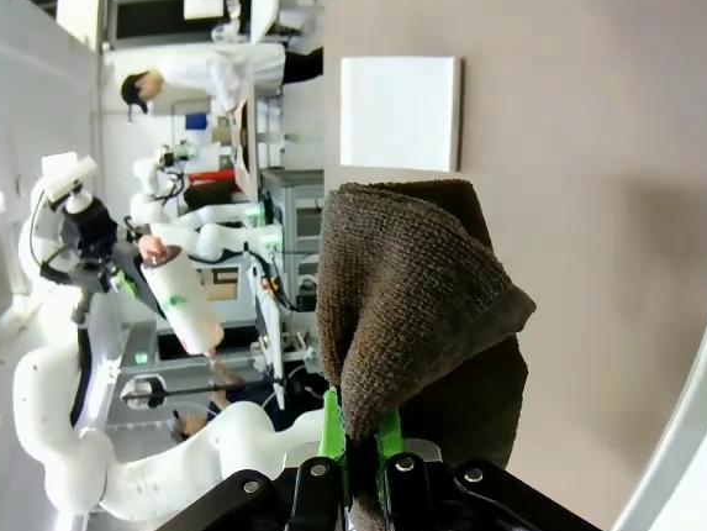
which nearer point column 1, row 11 vs point column 69, row 43: Point column 1, row 11
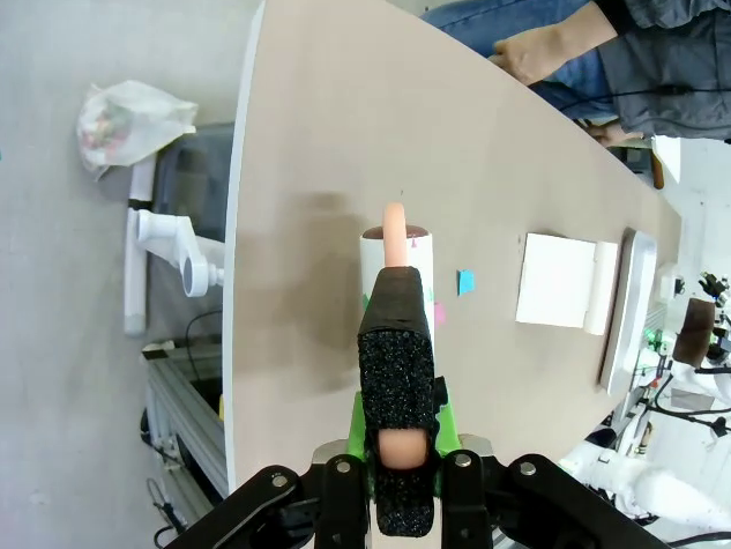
which nearer point column 164, row 199 vs point column 532, row 249: Point column 532, row 249
